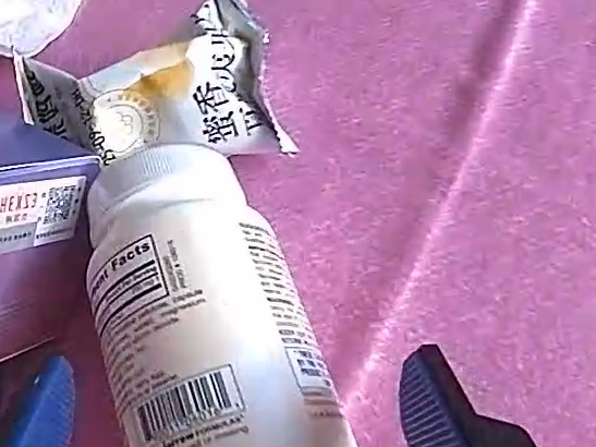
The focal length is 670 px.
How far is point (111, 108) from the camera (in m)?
0.175
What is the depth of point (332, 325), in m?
0.170
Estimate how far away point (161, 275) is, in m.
0.136
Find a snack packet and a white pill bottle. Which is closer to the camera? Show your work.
Snack packet: at (194, 89), depth: about 17.7 cm
White pill bottle: at (224, 399), depth: about 12.0 cm
Compare the depths: 12.0 < 17.7
Answer: white pill bottle
